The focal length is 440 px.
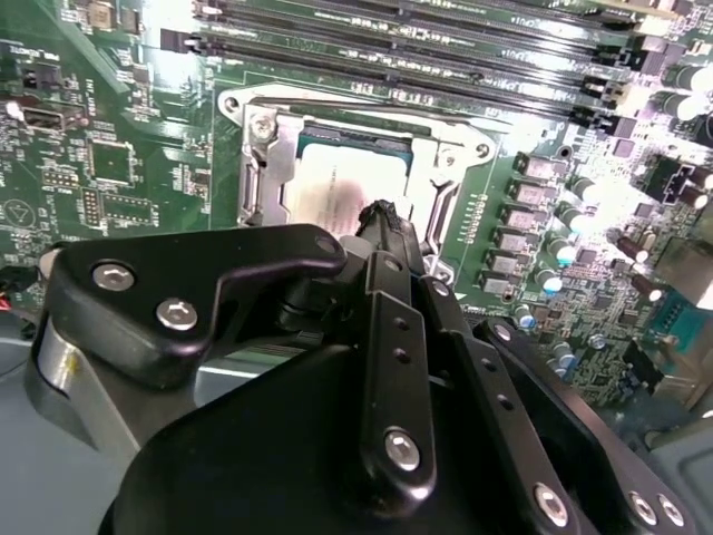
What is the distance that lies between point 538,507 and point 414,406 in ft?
0.075

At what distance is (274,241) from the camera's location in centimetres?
10.7

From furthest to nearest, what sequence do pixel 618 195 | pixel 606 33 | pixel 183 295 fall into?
pixel 618 195
pixel 606 33
pixel 183 295

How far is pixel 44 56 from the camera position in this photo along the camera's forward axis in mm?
154

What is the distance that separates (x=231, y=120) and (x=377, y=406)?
13.1cm

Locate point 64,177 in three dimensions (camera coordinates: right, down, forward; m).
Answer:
(-0.116, -0.034, 0.174)

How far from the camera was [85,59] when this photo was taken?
154mm

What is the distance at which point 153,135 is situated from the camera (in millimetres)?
166

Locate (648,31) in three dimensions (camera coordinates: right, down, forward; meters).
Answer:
(0.091, -0.072, 0.135)

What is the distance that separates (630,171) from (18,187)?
24.5 centimetres

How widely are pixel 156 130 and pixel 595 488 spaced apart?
174 mm

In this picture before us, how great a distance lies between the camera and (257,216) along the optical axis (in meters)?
0.175

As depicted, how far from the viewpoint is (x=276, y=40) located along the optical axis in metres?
0.149

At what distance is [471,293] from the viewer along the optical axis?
199 mm

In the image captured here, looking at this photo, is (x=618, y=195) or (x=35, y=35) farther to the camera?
(x=618, y=195)

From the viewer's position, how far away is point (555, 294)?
19.9cm

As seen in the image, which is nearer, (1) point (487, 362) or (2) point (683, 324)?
(1) point (487, 362)

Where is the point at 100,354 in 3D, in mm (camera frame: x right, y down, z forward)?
(-42, 15, 71)

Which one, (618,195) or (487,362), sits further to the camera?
(618,195)

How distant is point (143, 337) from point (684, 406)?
8.86 inches

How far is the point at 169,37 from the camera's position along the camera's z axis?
5.91 inches

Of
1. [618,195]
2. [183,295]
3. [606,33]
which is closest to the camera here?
[183,295]
